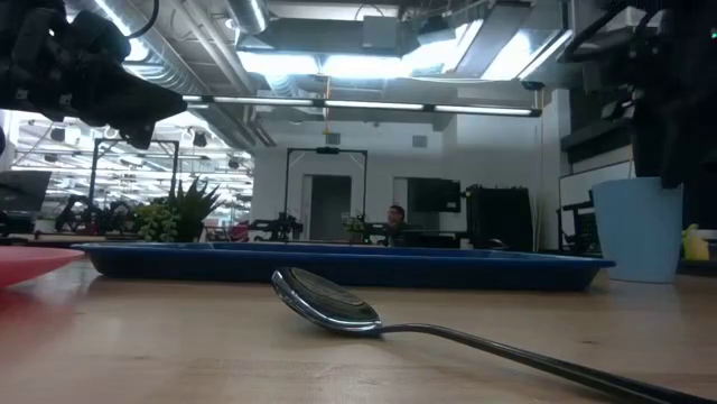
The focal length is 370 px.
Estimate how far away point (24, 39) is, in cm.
29.5
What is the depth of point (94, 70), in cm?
34.9
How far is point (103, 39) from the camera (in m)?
0.39
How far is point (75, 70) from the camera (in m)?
0.34
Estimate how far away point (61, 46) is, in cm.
33.4
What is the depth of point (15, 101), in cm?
36.8
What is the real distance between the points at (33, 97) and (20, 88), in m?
0.01
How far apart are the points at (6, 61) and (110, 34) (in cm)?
9.6
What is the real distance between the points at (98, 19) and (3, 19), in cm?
8.4
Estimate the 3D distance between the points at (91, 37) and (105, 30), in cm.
1.9
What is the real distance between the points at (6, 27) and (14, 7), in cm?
2.3
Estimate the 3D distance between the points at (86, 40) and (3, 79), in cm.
8.3
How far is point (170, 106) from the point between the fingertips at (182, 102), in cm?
1.2
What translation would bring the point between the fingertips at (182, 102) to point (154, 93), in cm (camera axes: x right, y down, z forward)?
-2.1, -0.5, -1.6
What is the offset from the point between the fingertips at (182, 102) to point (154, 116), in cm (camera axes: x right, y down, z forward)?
-3.1, 1.4, 0.2
